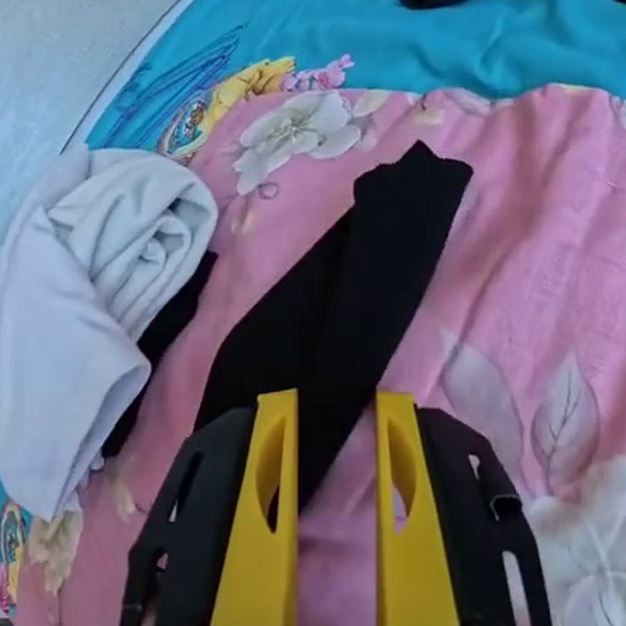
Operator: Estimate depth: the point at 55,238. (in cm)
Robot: ~20.2 cm
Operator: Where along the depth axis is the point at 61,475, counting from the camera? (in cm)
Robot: ~22.3 cm
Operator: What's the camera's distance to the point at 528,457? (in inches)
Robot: ~4.8 in
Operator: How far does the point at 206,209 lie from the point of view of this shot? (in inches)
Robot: ~9.9 in
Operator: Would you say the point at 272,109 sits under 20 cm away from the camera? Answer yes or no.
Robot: No
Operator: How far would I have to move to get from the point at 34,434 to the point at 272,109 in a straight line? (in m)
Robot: ~0.306 m
